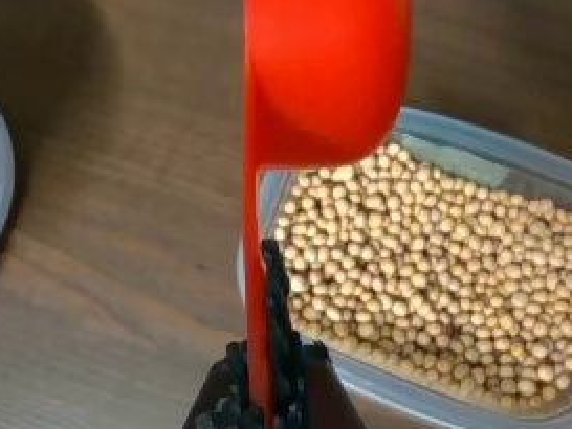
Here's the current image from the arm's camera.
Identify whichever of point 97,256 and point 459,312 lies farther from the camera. I think point 97,256.
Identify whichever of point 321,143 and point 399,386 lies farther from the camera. I think point 399,386.
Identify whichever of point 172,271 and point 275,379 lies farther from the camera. I think point 172,271.
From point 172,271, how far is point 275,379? Close to 28.1 cm.
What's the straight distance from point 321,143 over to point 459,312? Somewhere around 21.8 cm.
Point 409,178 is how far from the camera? I'd say 31.1 cm.
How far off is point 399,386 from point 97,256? Somewhere around 17.5 cm.
